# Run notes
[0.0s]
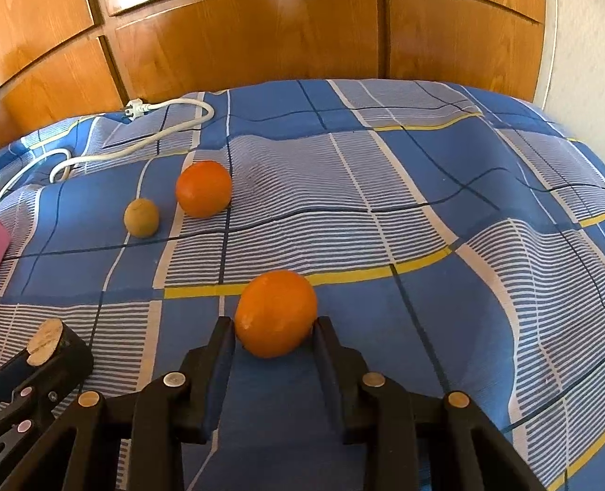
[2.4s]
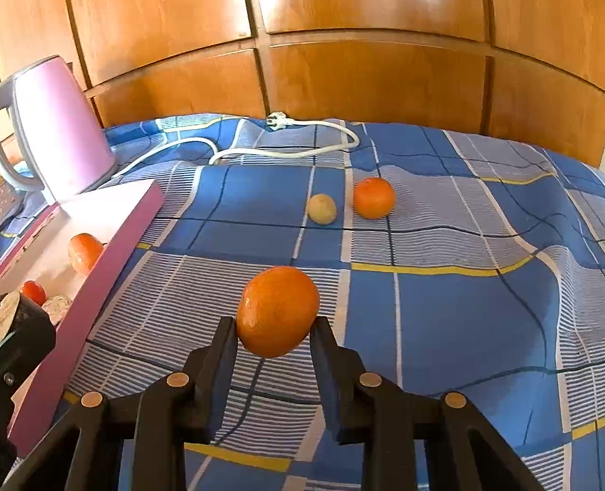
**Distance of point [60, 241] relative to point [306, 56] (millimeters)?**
447 mm

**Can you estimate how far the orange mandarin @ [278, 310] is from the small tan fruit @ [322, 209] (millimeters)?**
160 mm

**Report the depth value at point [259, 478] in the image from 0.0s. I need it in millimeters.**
85 mm

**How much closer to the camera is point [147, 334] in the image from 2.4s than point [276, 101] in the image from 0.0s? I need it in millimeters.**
126 mm

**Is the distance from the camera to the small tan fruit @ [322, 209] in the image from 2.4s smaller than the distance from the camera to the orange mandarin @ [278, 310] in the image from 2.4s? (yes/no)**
no

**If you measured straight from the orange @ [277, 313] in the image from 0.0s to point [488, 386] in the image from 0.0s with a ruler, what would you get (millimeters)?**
105 mm

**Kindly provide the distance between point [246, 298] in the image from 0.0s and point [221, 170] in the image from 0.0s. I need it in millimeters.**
101 mm

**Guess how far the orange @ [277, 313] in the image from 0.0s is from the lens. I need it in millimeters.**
107 mm

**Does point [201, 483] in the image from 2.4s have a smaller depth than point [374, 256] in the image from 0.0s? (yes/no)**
yes

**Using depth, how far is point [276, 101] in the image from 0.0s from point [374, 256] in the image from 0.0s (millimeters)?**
231 mm

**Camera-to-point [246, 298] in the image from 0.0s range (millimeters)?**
113 mm

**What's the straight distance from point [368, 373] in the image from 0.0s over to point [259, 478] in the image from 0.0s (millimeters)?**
63 mm

